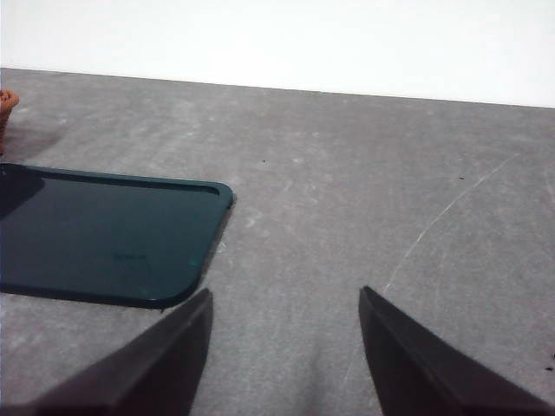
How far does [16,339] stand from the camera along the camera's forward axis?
0.797ft

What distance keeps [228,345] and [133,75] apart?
0.64m

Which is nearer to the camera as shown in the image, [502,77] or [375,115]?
[375,115]

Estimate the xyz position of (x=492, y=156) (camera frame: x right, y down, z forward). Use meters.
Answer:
(0.264, -0.064, 0.498)

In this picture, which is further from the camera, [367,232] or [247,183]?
[247,183]

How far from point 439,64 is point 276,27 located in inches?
10.97

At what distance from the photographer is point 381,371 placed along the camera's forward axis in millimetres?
101

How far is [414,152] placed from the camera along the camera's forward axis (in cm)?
50.2

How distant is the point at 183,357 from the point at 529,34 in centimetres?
72.9

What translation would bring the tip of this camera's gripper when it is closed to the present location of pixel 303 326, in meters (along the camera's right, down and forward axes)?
(0.012, 0.050, 0.138)

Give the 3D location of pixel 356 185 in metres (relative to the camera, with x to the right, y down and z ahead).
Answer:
(0.079, -0.024, 0.424)

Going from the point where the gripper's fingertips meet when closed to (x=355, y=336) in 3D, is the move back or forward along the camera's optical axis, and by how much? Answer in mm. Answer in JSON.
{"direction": "forward", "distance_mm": 132}

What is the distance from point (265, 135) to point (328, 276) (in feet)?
0.91

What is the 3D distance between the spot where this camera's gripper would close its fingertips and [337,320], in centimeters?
15.5

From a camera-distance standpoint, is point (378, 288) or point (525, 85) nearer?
point (378, 288)

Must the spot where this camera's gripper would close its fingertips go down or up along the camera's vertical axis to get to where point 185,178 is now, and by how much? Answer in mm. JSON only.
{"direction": "up", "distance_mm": 61}

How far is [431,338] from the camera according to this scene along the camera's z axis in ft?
0.29

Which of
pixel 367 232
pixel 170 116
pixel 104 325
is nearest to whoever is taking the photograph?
pixel 104 325

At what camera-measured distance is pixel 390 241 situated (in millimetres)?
342

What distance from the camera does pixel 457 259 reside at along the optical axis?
32.5 centimetres

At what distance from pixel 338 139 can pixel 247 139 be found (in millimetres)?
122

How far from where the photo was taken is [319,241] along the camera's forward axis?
1.111 feet

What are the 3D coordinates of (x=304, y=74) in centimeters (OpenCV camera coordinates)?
(3.6, -23.3, 68.9)

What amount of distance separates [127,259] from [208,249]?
6.1 centimetres

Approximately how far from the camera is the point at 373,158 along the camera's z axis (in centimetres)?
48.2

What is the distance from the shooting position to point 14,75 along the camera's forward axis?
2.321 feet

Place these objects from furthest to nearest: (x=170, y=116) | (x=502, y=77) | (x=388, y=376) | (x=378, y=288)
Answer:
1. (x=502, y=77)
2. (x=170, y=116)
3. (x=378, y=288)
4. (x=388, y=376)
